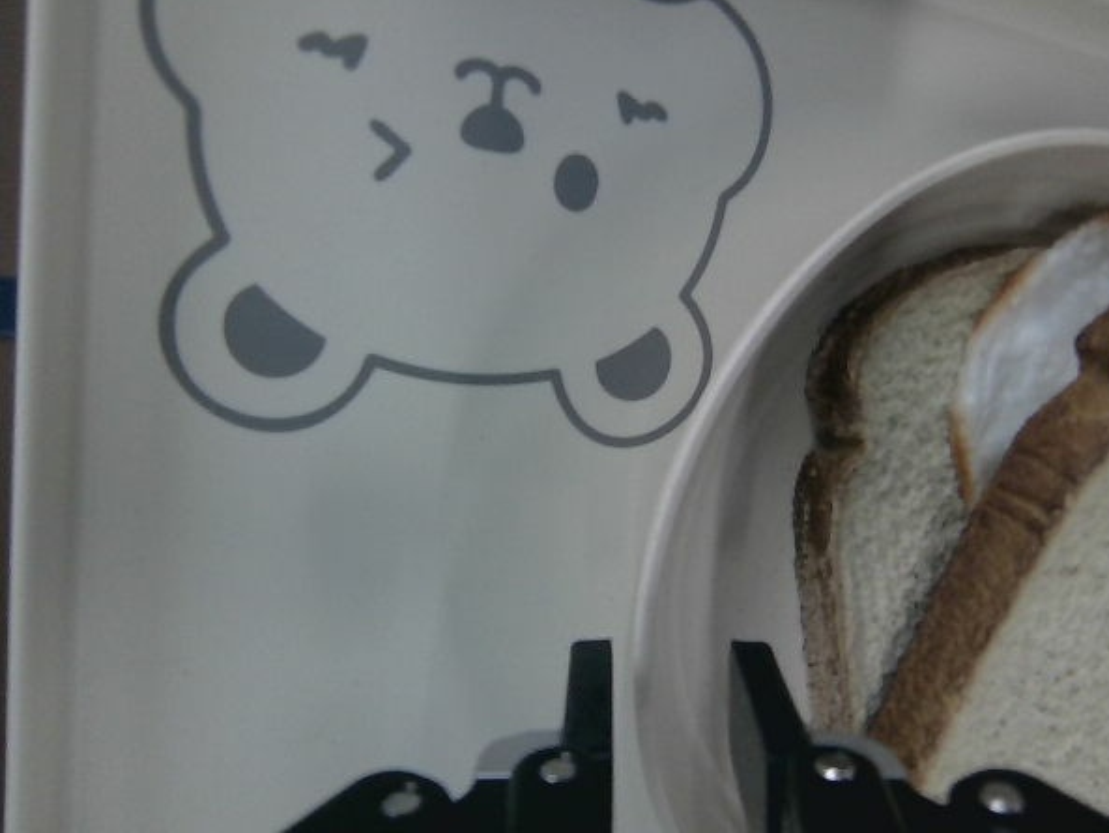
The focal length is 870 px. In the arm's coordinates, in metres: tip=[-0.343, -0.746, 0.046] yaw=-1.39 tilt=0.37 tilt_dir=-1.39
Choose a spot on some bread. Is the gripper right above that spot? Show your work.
Bread: at (1102, 646)
Going straight down, the gripper lands at: (625, 652)
Error right in the picture ≈ 0.106 m
Error up in the picture ≈ -0.007 m
Picture right, in the arm's axes = (cos(yaw), sin(yaw)) = (cos(-1.39), sin(-1.39)) = (0.180, -0.984)
Picture up, in the arm's axes = (-sin(yaw), cos(yaw)) = (0.984, 0.180)
Move = error right × picture right + error up × picture up = 0.106 × (0.180, -0.984) + (-0.007) × (0.984, 0.180) = (0.012, -0.106) m
New position = tip + move = (-0.343, -0.746) + (0.012, -0.106) = (-0.331, -0.852) m
Distance to move = √(0.012² + (-0.106)²) = 0.107 m
Lined up (within 0.02 m)? 0.107 ≥ 0.02, so no
